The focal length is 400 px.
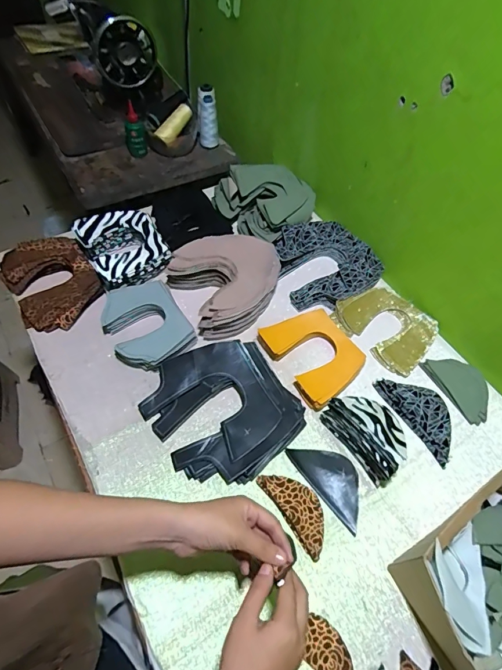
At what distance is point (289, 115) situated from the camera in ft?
2.682

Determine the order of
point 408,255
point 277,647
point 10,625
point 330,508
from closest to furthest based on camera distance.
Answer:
1. point 10,625
2. point 277,647
3. point 330,508
4. point 408,255

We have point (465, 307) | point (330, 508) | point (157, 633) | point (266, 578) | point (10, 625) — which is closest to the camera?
point (10, 625)

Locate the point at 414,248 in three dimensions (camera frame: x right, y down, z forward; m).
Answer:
(0.288, -0.152, 0.687)

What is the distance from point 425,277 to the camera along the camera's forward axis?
68.1 cm

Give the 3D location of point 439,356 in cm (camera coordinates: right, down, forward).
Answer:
(31.5, 3.6, 65.4)

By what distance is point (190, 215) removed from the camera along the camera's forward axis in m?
0.808

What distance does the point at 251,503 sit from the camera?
0.422 m

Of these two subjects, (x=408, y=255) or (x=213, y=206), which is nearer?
(x=408, y=255)

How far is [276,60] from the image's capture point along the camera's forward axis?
0.796 meters

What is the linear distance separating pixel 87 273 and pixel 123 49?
534 mm

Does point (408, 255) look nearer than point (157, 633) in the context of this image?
No

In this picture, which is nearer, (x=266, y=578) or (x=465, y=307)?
(x=266, y=578)

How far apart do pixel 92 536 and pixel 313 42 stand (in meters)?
0.784

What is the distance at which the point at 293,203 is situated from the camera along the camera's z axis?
770 millimetres

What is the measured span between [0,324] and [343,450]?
4.876 ft

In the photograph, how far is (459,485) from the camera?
546 millimetres

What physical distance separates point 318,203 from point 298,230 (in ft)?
0.397

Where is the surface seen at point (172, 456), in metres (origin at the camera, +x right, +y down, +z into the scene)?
(-0.106, 0.166, 0.551)

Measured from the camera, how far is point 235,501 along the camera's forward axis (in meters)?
0.413

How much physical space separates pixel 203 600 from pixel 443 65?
28.40 inches

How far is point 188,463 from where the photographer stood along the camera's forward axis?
54.4cm

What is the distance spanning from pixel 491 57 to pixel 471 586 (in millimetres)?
605
